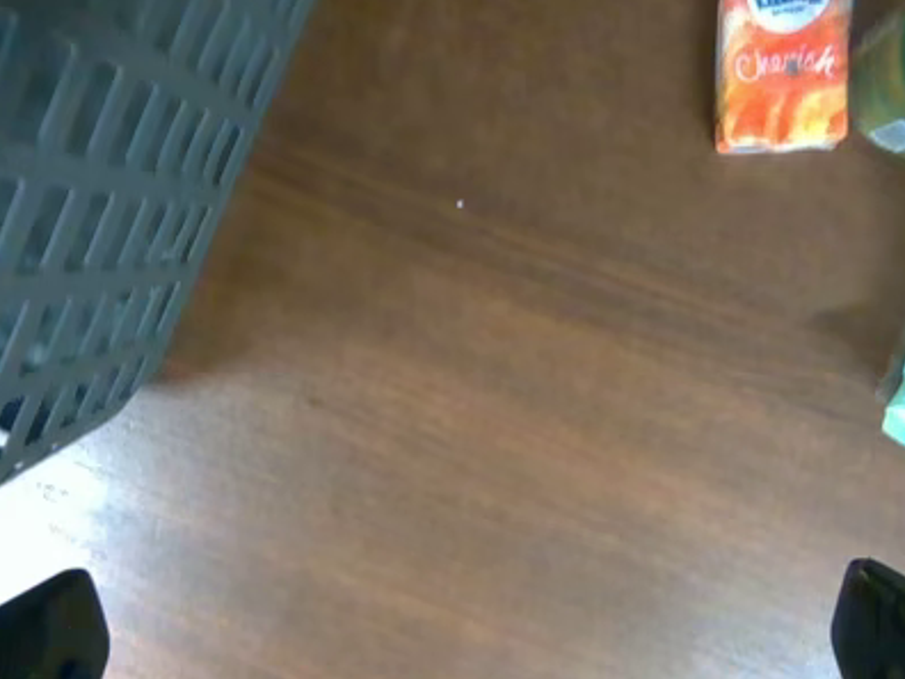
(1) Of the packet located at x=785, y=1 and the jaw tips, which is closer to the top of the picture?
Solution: The packet located at x=785, y=1.
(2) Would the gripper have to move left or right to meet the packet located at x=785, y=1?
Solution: Right.
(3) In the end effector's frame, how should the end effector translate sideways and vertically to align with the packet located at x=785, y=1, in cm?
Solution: Right: 13.2 cm, then up: 6.6 cm.
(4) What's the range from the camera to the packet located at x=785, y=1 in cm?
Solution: 31.5 cm.
